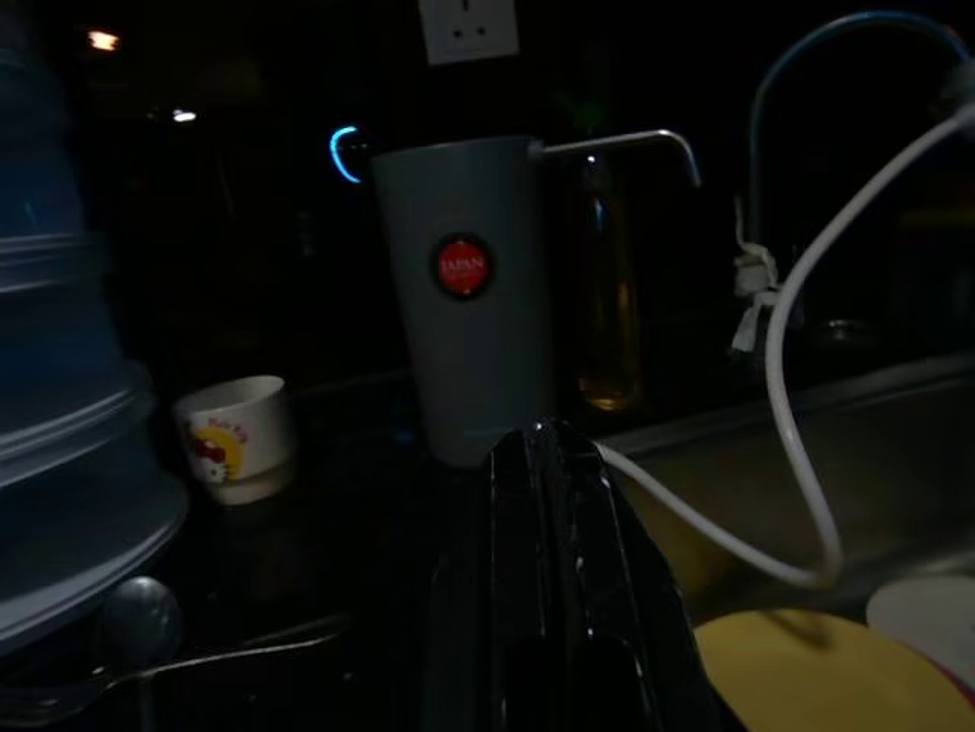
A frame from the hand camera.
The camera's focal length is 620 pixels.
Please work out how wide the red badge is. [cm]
Approximately 3.7 cm
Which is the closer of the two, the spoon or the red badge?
The spoon
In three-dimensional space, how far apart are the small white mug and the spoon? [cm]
Approximately 14.6 cm
